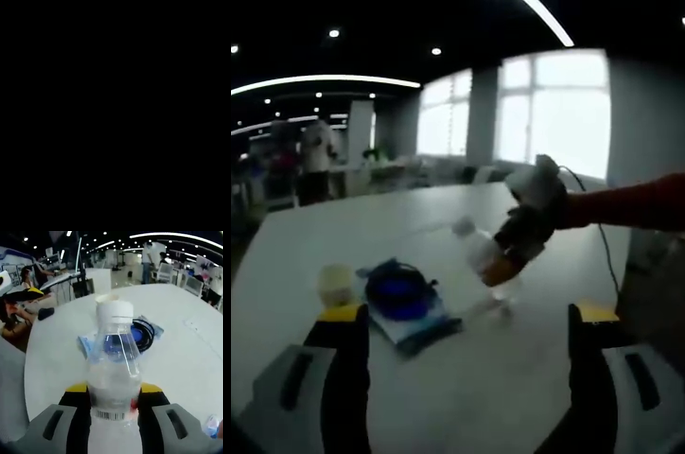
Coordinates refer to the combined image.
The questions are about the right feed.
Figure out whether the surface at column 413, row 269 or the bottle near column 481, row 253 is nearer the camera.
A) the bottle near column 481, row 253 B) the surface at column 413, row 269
A)
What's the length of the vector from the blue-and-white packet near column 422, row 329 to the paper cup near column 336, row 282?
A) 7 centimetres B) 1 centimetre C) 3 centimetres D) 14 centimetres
D)
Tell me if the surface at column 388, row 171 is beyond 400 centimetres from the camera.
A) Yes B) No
B)
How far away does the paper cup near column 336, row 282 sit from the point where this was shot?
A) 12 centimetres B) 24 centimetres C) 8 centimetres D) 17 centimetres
B)
